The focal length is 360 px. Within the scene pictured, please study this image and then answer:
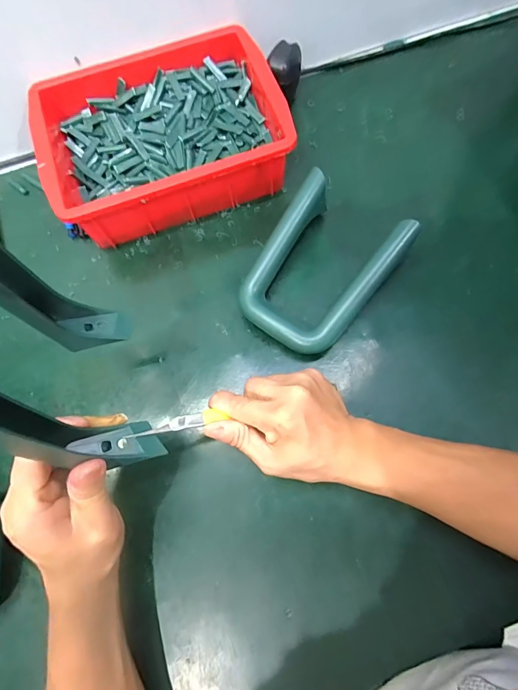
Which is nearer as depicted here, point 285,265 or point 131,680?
point 131,680

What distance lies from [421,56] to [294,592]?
62.7 centimetres

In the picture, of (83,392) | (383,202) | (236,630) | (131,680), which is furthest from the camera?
(383,202)

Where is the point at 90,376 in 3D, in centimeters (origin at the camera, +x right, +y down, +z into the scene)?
(-17.1, 3.2, 36.3)

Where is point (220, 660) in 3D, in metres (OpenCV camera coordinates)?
(-0.031, 0.254, 0.288)

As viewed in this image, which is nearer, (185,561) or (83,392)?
(185,561)

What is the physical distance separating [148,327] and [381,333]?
24.0 cm

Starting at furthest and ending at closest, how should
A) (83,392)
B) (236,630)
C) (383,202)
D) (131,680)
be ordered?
1. (383,202)
2. (83,392)
3. (236,630)
4. (131,680)

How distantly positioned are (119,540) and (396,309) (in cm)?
31.7

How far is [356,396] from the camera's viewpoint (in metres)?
0.345

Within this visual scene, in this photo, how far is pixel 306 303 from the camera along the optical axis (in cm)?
36.7

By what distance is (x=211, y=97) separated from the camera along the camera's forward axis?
40.7cm

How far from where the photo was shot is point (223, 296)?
37.7cm

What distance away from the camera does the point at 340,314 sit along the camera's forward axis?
331mm

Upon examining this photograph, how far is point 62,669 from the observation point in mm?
238

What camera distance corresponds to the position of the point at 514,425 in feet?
1.081

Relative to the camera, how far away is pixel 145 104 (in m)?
0.405

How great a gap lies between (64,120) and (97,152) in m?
0.049

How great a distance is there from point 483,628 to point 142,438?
0.330m

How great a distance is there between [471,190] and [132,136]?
0.384 meters

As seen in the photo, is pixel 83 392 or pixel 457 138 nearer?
pixel 83 392

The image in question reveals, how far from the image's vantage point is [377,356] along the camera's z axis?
1.163 ft

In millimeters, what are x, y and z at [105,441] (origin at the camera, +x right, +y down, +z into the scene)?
(-110, 69, 256)
